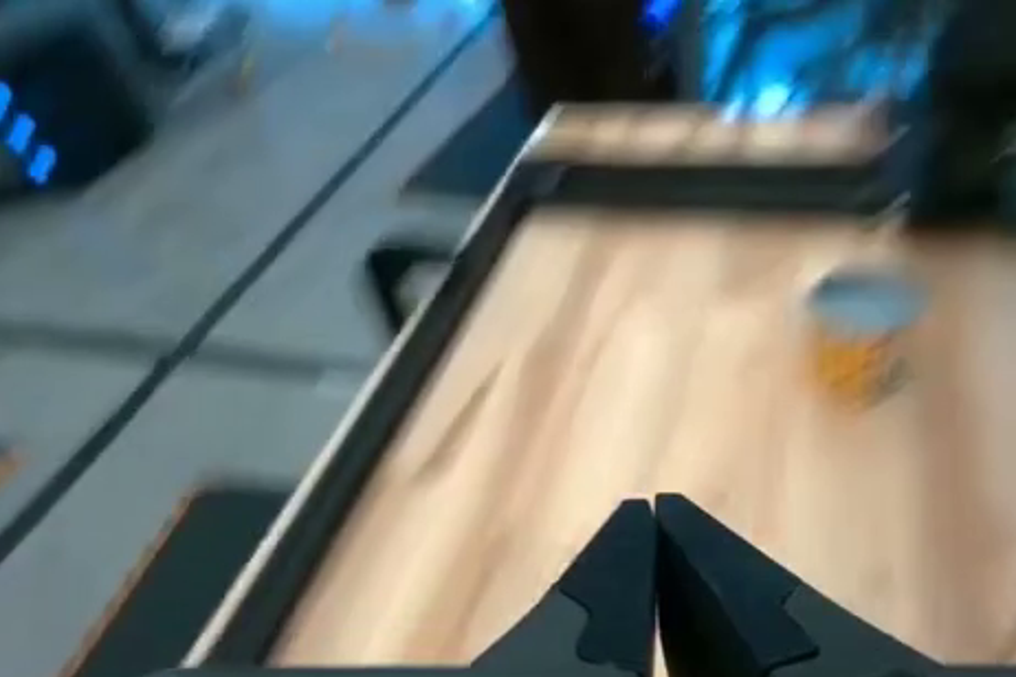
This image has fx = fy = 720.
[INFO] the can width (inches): 2.1
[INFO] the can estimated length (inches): 3.2
